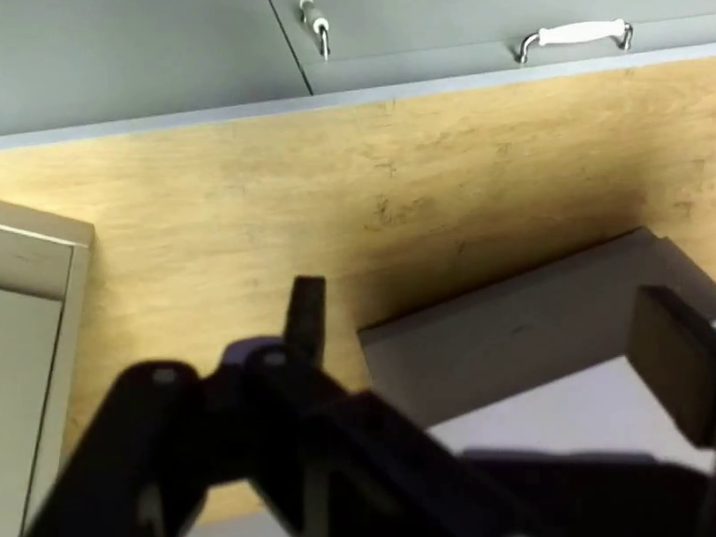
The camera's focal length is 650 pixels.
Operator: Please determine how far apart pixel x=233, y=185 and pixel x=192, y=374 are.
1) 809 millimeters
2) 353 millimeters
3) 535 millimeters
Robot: 3
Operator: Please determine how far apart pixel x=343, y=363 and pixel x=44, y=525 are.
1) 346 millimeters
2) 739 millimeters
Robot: 2
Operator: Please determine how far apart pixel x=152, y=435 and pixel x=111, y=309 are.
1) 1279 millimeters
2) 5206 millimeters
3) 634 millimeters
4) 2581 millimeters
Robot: 3
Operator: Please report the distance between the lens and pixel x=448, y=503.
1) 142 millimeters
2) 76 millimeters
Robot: 2
